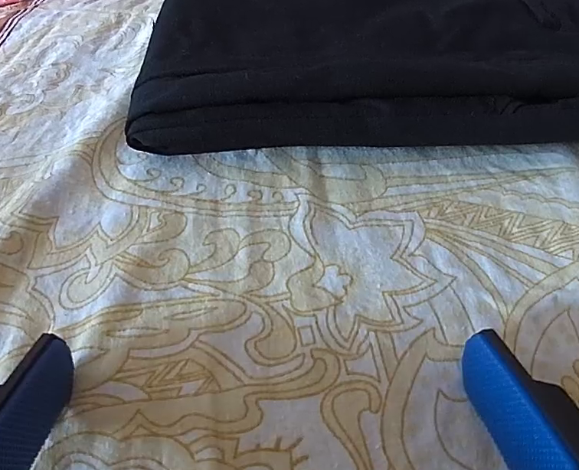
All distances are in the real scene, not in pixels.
Pixel (436, 425) and pixel (408, 62): distance? Use a full sentence.
Answer: distance from pixel (436, 425) to pixel (408, 62) is roughly 131 millimetres
Distance of pixel (412, 122) relative to pixel (540, 344)? Use a full sentence.
Answer: Measured point to point, pixel (540, 344) and pixel (412, 122) are 92 millimetres apart.
which of pixel (30, 120) and pixel (540, 344) does the camera see from farther away
Use a full sentence.
Answer: Seen from the camera, of pixel (30, 120) and pixel (540, 344) the further one is pixel (30, 120).
Pixel (408, 62) — depth? Use a full sentence.
Answer: The distance between the lens and pixel (408, 62) is 170 millimetres.
What's the depth to pixel (78, 355)? Use a full sentence.
Answer: Pixel (78, 355) has a depth from the camera of 113 millimetres.
Find the depth of pixel (412, 122). Use a full sentence.
Answer: Pixel (412, 122) appears at a camera distance of 168 millimetres.
In this picture, how far from the camera is pixel (436, 425)? Use a full sentence.
Answer: From where the picture was taken, pixel (436, 425) is about 103 millimetres away.
Judging from the image, how far is pixel (30, 120) from pixel (292, 262)? Use a full sentence.
Answer: Taking depth into account, pixel (30, 120) and pixel (292, 262) are 150 millimetres apart.
